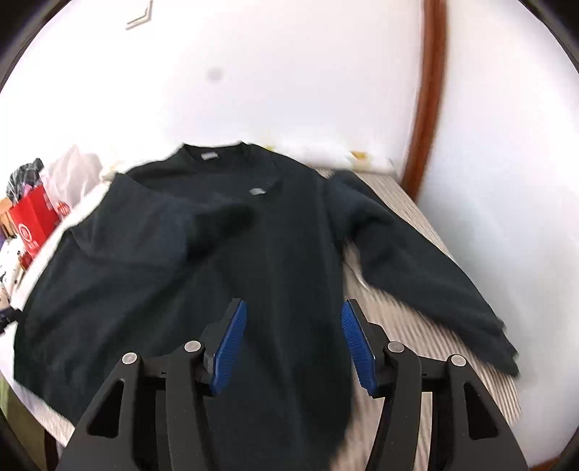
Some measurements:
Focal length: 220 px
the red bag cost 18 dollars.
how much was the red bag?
it cost 18 dollars.
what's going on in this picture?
a dark long-sleeved top is laid out on a striped sheet next to white walls, with a black gripper with blue tips in front and some bags off to the left.
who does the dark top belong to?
can't tell from the photo.
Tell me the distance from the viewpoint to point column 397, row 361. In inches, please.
About 2.6 inches.
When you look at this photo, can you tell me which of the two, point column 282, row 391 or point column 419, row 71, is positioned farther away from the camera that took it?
Point column 419, row 71 is more distant.
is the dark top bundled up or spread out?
it's spread out mostly flat.
